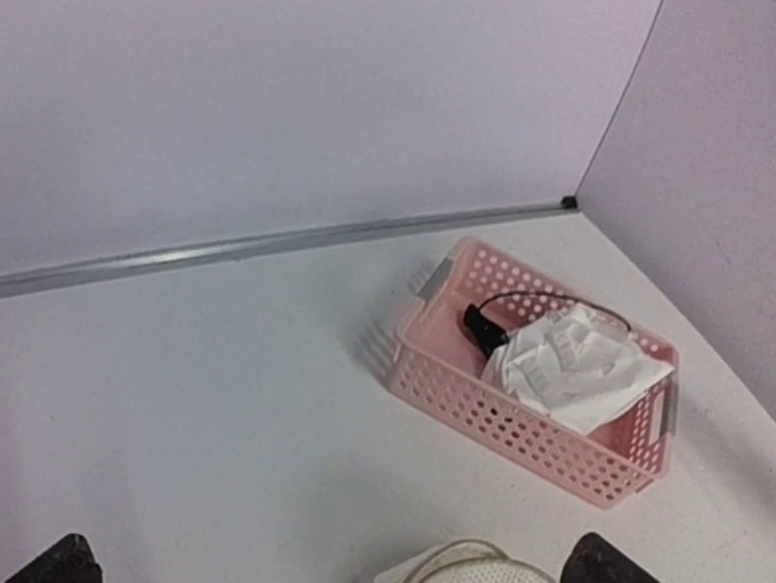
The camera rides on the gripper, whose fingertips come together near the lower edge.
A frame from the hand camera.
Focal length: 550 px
the pink basket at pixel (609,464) horizontal offset from tool tip ... 0.247 meters right
gripper advance to level with the pink basket ... 0.267 meters
